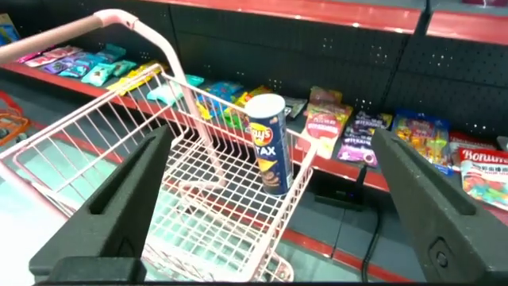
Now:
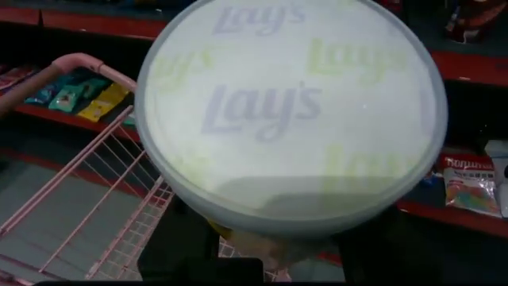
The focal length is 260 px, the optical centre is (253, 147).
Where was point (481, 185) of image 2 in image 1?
[502, 180]
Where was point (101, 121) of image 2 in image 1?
[126, 96]
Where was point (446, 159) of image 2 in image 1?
[464, 152]
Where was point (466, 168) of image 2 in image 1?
[485, 161]
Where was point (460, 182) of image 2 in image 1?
[478, 174]
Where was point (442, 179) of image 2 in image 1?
[459, 171]
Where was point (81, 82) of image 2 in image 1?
[114, 62]
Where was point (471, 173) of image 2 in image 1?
[491, 167]
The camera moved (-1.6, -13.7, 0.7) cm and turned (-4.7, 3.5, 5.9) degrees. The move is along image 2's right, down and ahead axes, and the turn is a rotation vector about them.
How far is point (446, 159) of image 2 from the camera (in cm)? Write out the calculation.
Same point in image 1: (464, 152)
Lens distortion: small
With the camera's turn undone = (464, 152) rotated by (4.7, -3.5, -5.9) degrees = (438, 111)
Shift in y = 111 − 159 = -48 px
Pixels from centre = 111 − 147 = -36 px
Depth = (focal length × move down − pixels from centre × move ahead) ÷ shift = (260 × (-13.7) − (-36) × 0.7) ÷ (-48) = (-3562 − (-25.2)) ÷ (-48) = -3536.8 ÷ (-48) = 73.7 cm
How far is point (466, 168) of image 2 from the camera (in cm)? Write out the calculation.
Same point in image 1: (485, 161)
Lens distortion: small
With the camera's turn undone = (485, 161) rotated by (4.7, -3.5, -5.9) degrees = (458, 118)
Shift in y = 118 − 168 = -50 px
Pixels from centre = 118 − 147 = -29 px
Depth = (focal length × move down − pixels from centre × move ahead) ÷ shift = (260 × (-13.7) − (-29) × 0.7) ÷ (-50) = (-3562 − (-20.3)) ÷ (-50) = -3541.7 ÷ (-50) = 70.8 cm
